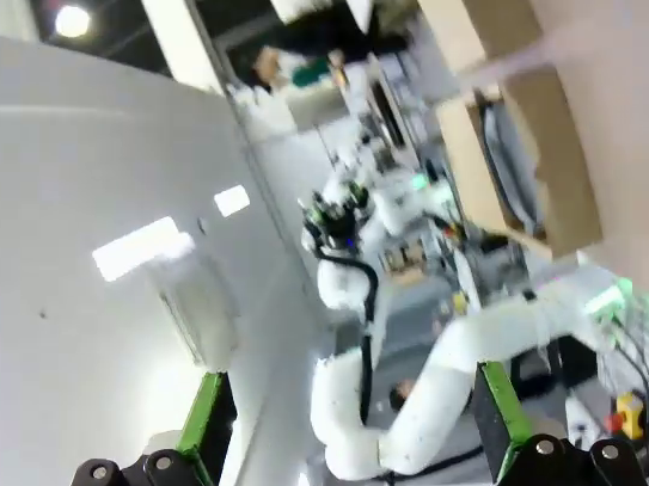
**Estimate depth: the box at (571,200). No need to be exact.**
The box at (571,200) sits about 20in away.

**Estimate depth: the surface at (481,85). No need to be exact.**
The surface at (481,85) sits about 30in away.

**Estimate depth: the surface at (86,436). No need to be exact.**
The surface at (86,436) sits about 63in away.

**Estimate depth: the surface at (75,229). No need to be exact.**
The surface at (75,229) sits about 82in away.

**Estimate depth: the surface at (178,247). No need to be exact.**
The surface at (178,247) sits about 123in away.

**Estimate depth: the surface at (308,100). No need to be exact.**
The surface at (308,100) sits about 231in away.

